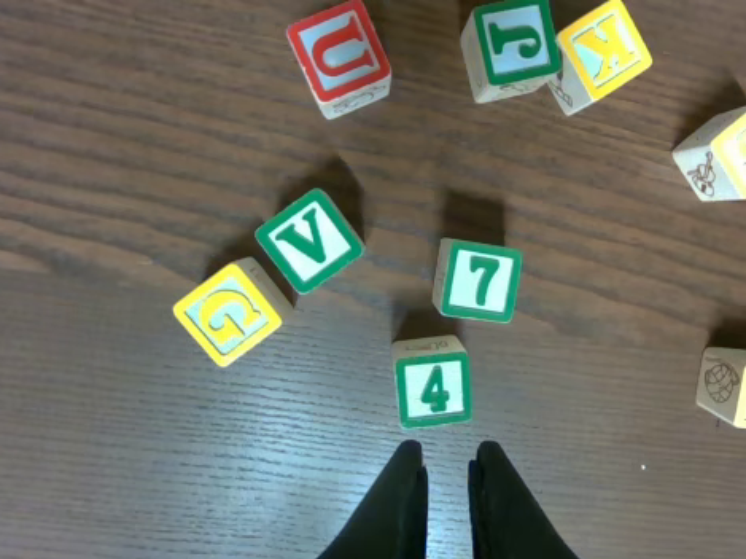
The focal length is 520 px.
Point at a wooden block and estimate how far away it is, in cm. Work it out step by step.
Location: (237, 308)
Edges: (209, 279), (258, 342)
Size in pixels = √((258 − 209)² + (342 − 279)²) = 80 px
Physical size ≈ 3.0 cm
Depth = focal length × physical size / size in pixels = 520 × 3.0 / 80 = 19.5 cm
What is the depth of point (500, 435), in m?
0.248
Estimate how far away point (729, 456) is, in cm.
26.7
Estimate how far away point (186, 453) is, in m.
0.229
